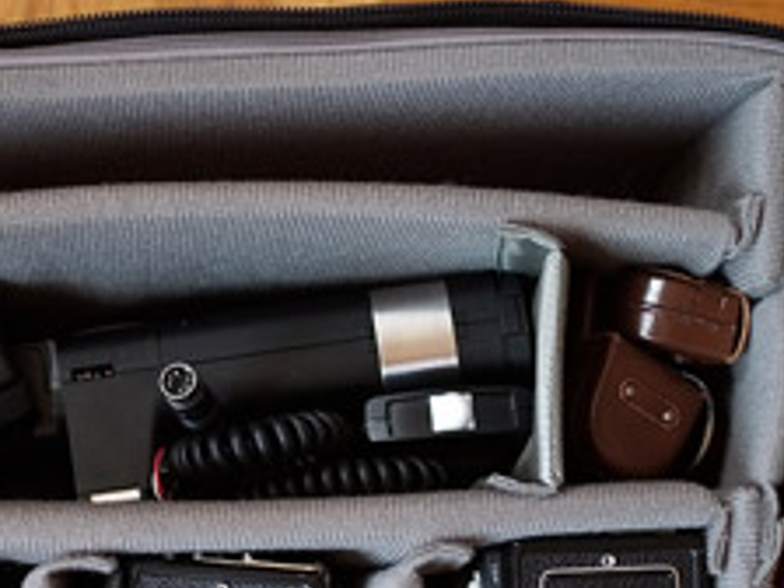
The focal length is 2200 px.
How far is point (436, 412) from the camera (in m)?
0.720
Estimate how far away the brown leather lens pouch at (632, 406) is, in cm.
72.3
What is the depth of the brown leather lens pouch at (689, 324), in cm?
71.8
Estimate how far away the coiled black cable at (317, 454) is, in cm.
72.9
